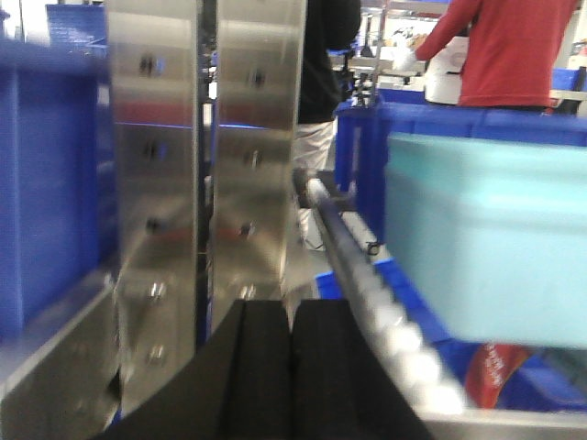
> From the camera's point of view, is the spot at 459,296 or the roller track at 367,285 farther away?
roller track at 367,285
> From the camera's point of view, is the bins at 486,248 or the spot at 384,415 farther away?
bins at 486,248
> From the camera's point of view, is the spot at 245,286 or the spot at 201,386 farther away?
spot at 245,286
> From the camera, how far is the spot at 95,374 in inches? Number only.
11.0
